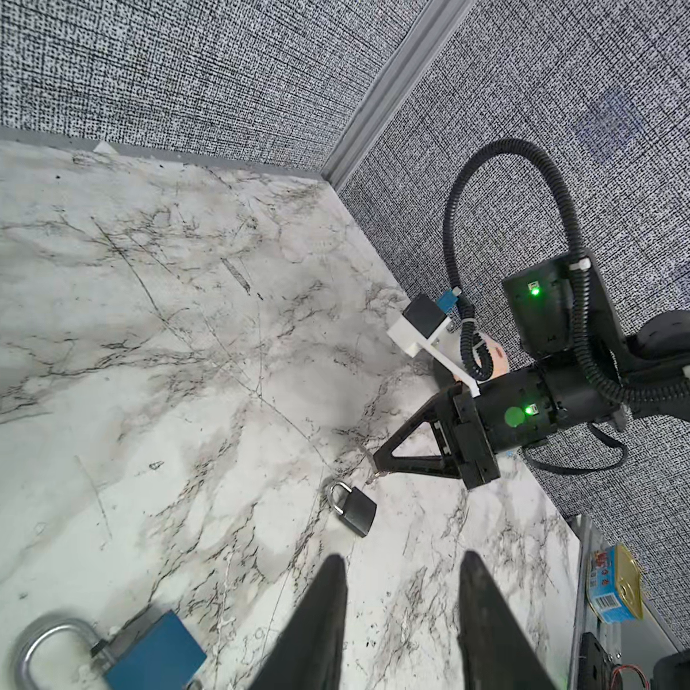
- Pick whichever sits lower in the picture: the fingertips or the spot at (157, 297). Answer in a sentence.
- In the picture, the fingertips appear lower than the spot at (157, 297).
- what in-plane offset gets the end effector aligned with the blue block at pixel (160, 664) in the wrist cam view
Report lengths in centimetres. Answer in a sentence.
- To line the gripper up with the blue block at pixel (160, 664), it should move 12.9 cm left and 14.6 cm down.
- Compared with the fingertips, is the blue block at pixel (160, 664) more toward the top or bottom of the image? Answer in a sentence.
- The blue block at pixel (160, 664) is nearer the bottom of the image than the fingertips.
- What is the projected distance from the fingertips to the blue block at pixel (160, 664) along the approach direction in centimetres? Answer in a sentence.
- To be level with the blue block at pixel (160, 664), the gripper must still advance 5.6 cm.
